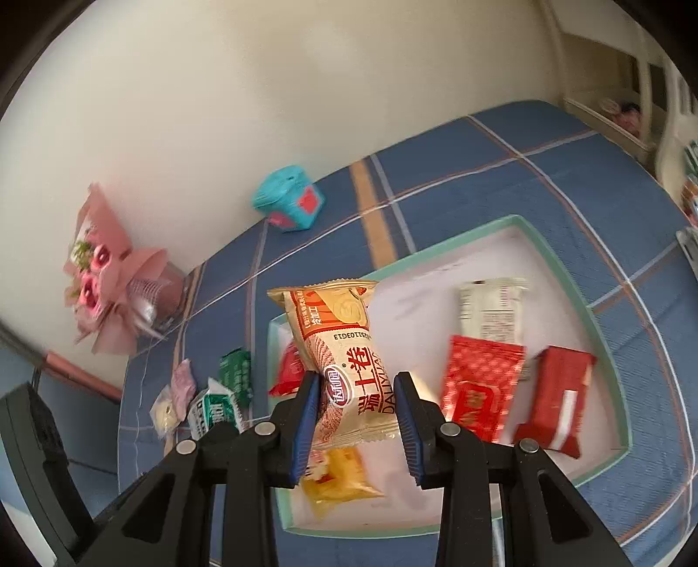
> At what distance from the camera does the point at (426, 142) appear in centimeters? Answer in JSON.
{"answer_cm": 38}
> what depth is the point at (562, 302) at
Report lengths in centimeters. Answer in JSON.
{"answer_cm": 18}
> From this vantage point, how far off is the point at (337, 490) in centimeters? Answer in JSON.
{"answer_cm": 17}
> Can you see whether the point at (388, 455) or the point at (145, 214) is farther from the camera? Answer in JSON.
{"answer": "point at (145, 214)"}
